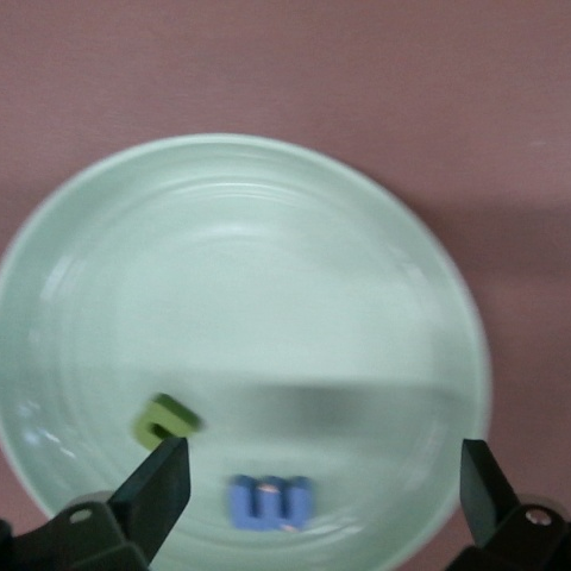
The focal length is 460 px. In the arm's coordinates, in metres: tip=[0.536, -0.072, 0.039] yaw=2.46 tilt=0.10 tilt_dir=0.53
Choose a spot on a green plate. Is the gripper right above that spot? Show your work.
Green plate: at (234, 274)
Spot straight below the gripper: (333, 414)
Offset right in the picture: about -0.040 m
Offset up in the picture: about 0.063 m
Picture right, in the arm's axes = (cos(yaw), sin(yaw)) = (cos(2.46), sin(2.46)) = (-0.777, 0.630)
Picture up, in the arm's axes = (-sin(yaw), cos(yaw)) = (-0.630, -0.777)
Move = offset right * picture right + offset up * picture up = -0.040 * (-0.777, 0.630) + 0.063 * (-0.630, -0.777) = (-0.009, -0.074) m
Goal = tip + move = (0.536, -0.072) + (-0.009, -0.074) = (0.527, -0.146) m
Distance to move = sqrt((-0.009)^2 + (-0.074)^2) = 0.075 m
Lined up (within 0.02 m)? 0.075 >= 0.02, so no
